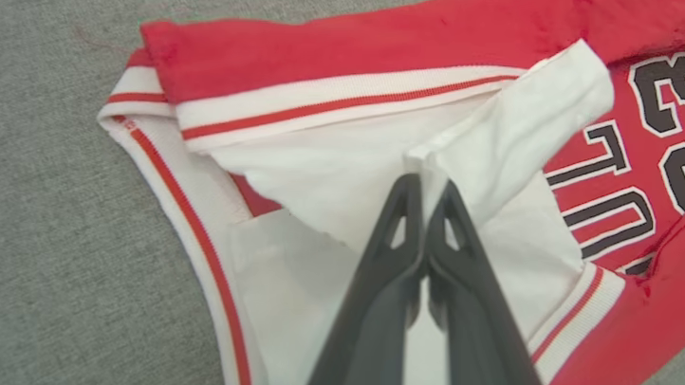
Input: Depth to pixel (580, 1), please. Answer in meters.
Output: Depth: 0.199 m.
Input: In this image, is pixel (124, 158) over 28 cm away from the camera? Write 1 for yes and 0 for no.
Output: 0
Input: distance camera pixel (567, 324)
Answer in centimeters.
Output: Roughly 17.5 cm.
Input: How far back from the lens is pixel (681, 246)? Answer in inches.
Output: The camera is 7.7 in from pixel (681, 246).
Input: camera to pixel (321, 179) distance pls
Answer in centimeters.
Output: About 15.7 cm from the camera.
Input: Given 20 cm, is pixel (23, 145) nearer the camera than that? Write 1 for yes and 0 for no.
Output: 1
